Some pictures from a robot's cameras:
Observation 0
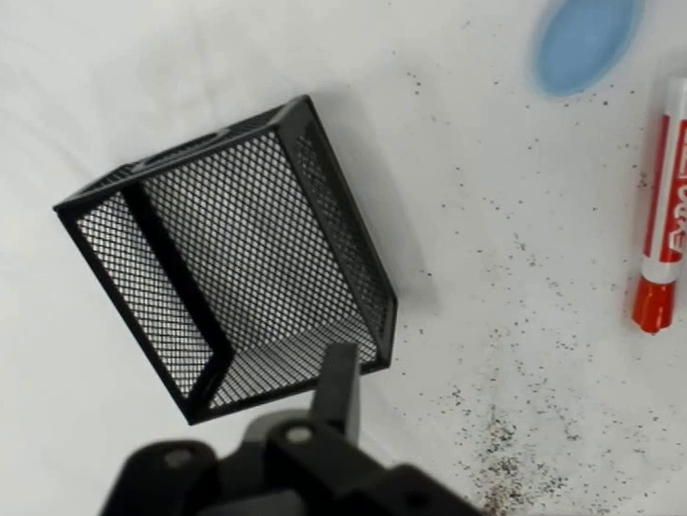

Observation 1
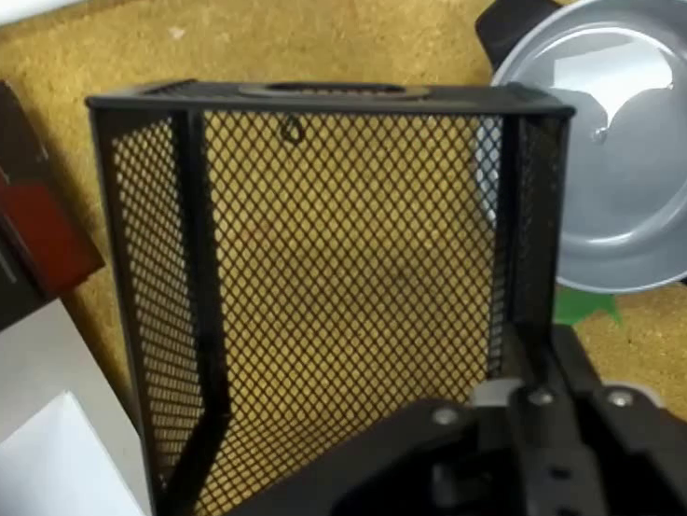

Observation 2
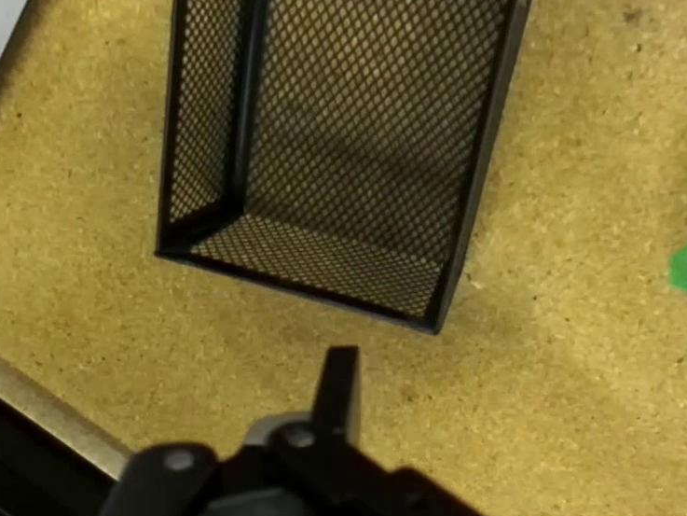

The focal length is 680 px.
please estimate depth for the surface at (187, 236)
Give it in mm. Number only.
249
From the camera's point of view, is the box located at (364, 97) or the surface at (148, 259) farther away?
surface at (148, 259)
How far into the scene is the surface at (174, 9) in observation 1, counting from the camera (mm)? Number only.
346
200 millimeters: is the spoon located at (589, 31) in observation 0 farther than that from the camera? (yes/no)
Yes
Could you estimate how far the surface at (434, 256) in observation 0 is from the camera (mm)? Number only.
329
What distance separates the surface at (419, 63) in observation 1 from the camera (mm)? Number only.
333
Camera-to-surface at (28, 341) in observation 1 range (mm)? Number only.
343
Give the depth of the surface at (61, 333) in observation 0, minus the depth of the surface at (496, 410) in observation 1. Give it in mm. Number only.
254
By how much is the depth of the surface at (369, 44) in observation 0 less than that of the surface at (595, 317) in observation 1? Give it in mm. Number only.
56
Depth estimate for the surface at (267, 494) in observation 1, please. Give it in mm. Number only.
100
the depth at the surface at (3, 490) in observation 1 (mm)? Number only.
377
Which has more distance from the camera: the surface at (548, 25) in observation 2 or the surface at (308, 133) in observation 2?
surface at (308, 133) in observation 2
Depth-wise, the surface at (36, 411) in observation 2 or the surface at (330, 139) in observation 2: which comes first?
surface at (330, 139) in observation 2
